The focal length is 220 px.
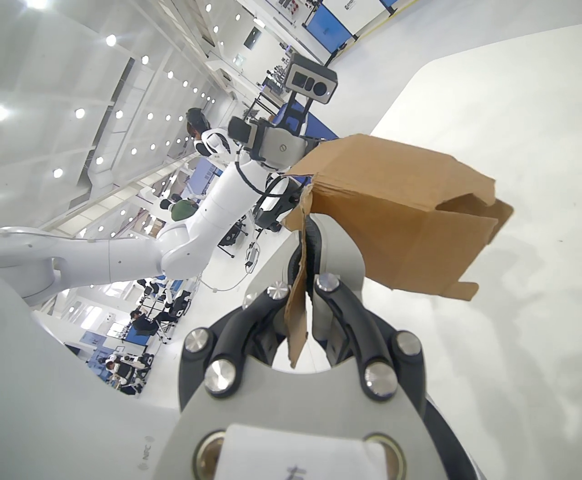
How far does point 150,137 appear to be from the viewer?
586.4 cm

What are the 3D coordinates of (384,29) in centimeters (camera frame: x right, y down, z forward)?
(144.1, -343.6, 354.1)

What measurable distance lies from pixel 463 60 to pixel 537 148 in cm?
37.3

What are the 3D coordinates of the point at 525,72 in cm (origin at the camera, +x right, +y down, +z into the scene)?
(40.1, -28.6, 35.6)

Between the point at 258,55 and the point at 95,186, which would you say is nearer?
the point at 95,186

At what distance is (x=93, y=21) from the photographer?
3094 millimetres

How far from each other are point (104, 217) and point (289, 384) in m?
7.019

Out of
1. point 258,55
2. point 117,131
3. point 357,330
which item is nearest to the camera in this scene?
point 357,330

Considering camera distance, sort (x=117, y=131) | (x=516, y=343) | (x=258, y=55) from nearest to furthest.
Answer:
(x=516, y=343) → (x=117, y=131) → (x=258, y=55)

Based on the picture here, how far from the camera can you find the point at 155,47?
4510mm

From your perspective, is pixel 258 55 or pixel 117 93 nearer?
pixel 117 93

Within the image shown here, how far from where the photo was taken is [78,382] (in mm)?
241

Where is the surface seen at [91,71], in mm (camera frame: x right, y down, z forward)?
(-3822, -2958, 3572)

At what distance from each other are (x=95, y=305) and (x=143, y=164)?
3.885 metres

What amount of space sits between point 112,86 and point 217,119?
2.573 meters

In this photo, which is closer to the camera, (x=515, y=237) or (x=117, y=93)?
(x=515, y=237)

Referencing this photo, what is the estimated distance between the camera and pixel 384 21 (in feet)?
11.896

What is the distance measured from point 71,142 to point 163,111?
8.198ft

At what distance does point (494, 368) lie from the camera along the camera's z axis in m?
0.224

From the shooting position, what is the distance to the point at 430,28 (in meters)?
2.297

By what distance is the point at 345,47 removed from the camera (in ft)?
15.880

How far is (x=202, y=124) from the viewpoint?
2.119 meters

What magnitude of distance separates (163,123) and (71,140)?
2.425 metres
